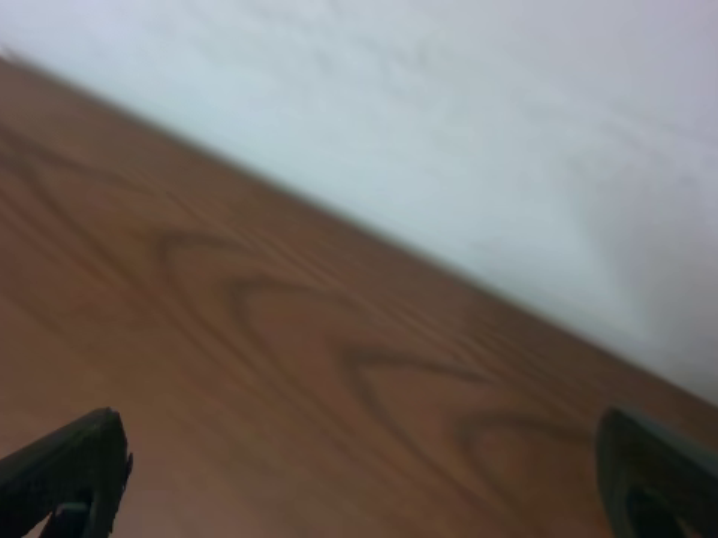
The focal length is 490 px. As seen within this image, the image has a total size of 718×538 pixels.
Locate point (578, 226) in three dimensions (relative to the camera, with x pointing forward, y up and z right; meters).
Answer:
(0.308, 0.027, 0.139)

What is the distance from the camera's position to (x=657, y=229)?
0.281 m

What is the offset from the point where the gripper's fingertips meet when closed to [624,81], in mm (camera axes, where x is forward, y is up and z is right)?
(143, 127, 132)

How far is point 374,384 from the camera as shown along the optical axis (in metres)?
0.338

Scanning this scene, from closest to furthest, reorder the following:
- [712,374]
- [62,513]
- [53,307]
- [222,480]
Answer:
1. [62,513]
2. [222,480]
3. [712,374]
4. [53,307]

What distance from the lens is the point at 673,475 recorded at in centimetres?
7.0

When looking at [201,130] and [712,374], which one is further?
[201,130]

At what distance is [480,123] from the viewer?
29.6 cm

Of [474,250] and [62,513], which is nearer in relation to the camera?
[62,513]

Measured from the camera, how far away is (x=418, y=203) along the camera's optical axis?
1.222ft

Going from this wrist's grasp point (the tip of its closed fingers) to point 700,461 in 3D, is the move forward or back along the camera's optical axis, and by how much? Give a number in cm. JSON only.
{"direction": "back", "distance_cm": 2.6}

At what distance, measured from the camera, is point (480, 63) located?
271mm

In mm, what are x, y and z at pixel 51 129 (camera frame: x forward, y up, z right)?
(492, 144, -317)

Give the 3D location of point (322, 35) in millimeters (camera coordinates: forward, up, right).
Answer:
(315, 153, -24)

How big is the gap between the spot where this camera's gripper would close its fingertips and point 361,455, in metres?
0.234

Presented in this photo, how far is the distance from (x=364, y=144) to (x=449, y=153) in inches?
2.73

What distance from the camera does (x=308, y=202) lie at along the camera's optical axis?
43.2 centimetres

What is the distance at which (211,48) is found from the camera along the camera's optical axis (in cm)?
38.1

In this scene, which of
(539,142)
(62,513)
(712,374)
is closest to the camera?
(62,513)

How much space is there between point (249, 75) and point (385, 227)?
6.44 inches

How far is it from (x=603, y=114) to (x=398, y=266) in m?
0.186

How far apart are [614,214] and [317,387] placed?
0.719 ft

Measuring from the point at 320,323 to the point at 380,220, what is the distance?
105 mm

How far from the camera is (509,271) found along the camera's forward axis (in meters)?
0.367

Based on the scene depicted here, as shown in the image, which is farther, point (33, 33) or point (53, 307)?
point (33, 33)

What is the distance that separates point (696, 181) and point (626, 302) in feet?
0.333

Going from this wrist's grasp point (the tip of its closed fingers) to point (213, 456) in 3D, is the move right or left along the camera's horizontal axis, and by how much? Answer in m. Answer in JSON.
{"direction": "left", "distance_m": 0.093}
